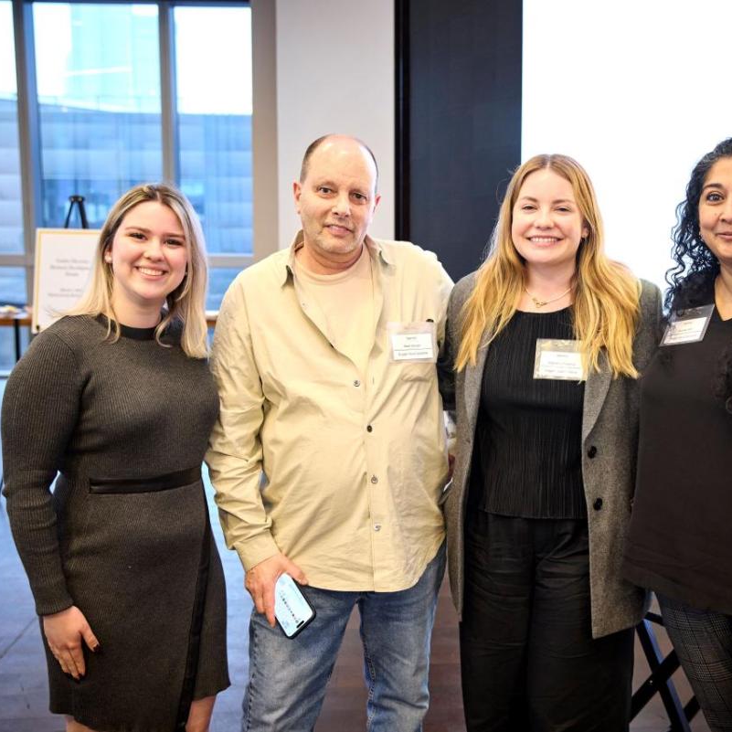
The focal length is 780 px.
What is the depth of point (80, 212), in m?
5.730
